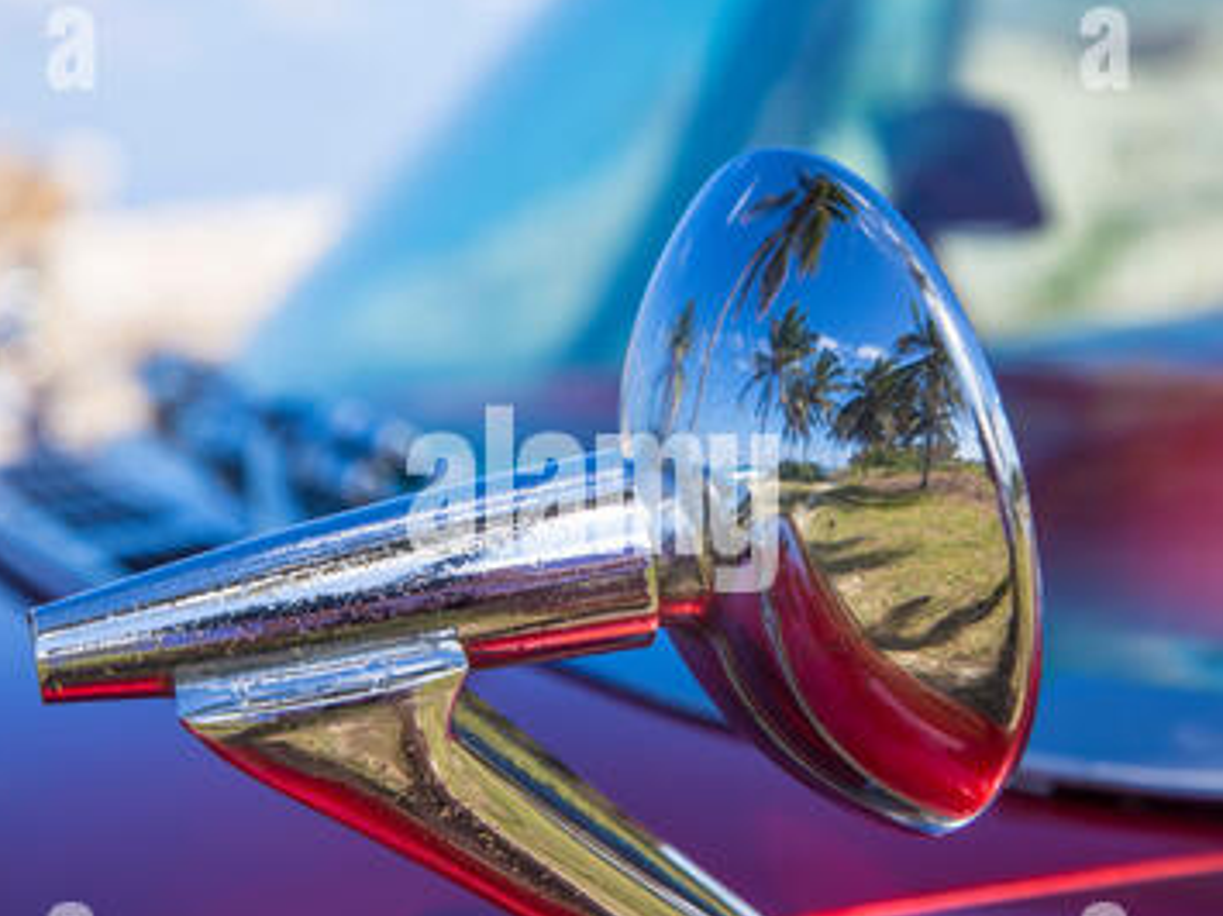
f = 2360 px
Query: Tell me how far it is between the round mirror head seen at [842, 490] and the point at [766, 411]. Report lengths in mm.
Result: Roughly 18 millimetres in a straight line.
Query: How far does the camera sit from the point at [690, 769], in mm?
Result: About 601 millimetres from the camera.
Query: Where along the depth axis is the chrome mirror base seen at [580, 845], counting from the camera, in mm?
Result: It's roughly 439 millimetres from the lens.
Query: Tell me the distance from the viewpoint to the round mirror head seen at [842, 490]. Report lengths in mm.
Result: It's about 391 millimetres away.
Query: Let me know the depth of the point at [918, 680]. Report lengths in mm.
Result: Approximately 398 millimetres.
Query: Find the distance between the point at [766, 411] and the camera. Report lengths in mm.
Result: The point at [766, 411] sits about 394 millimetres away.
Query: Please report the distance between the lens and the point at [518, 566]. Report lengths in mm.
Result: I'd say 401 millimetres.
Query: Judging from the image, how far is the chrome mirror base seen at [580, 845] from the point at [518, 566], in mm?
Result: I'd say 66 millimetres.
